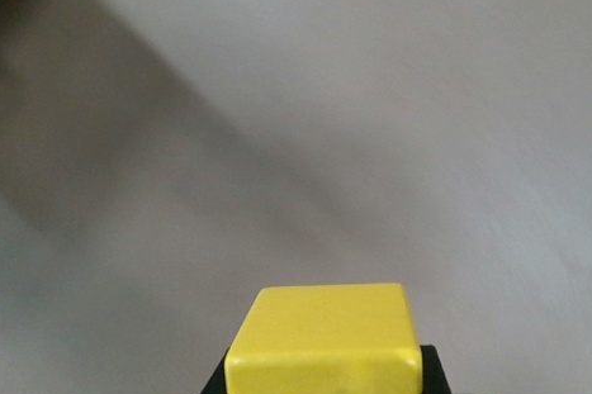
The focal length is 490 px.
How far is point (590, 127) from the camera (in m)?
0.33
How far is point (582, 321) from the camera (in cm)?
33.7
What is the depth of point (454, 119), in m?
0.34
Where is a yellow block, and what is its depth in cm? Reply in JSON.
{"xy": [323, 359], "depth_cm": 13.3}
